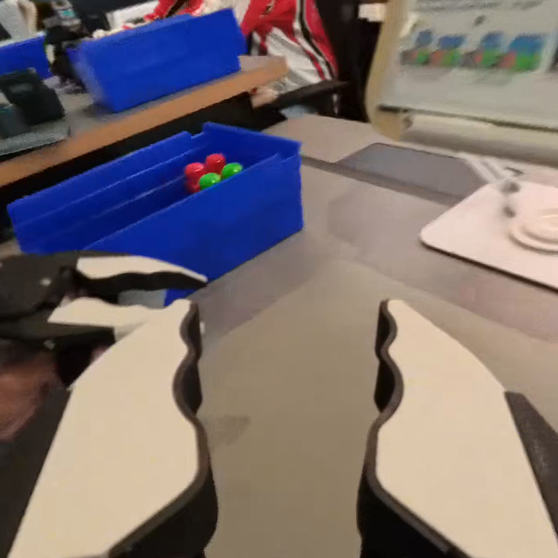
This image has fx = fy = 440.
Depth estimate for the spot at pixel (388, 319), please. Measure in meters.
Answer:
0.114 m
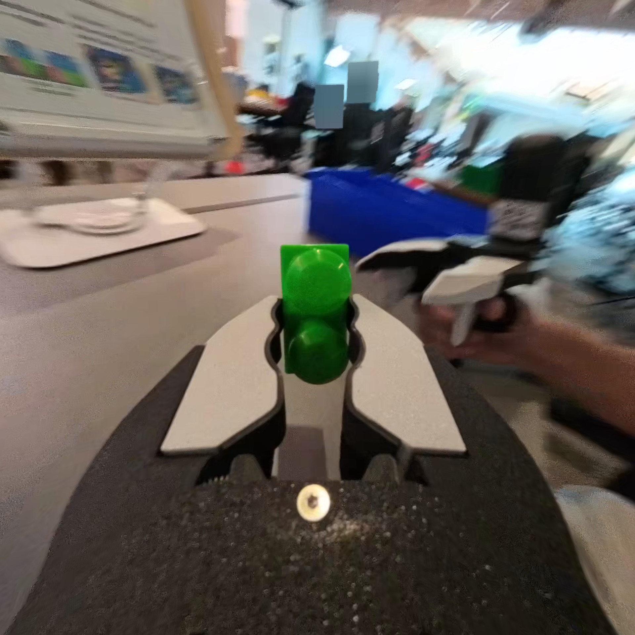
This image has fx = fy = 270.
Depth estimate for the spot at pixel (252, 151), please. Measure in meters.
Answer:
4.049 m
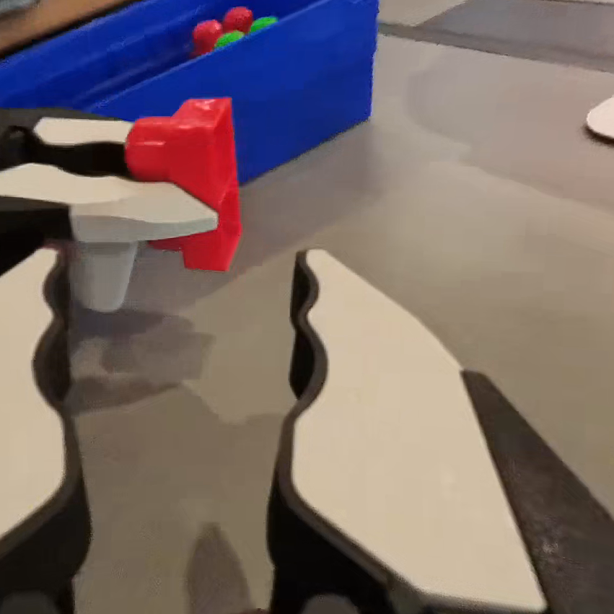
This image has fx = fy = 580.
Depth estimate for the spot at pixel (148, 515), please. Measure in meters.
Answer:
0.233 m
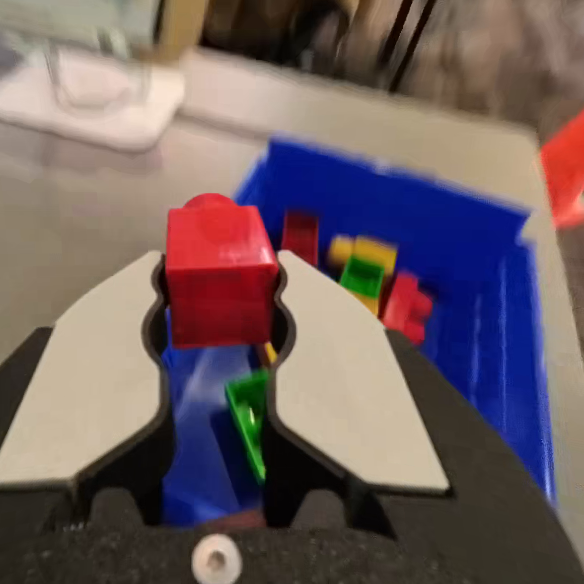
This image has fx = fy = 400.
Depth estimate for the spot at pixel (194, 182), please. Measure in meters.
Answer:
0.438 m
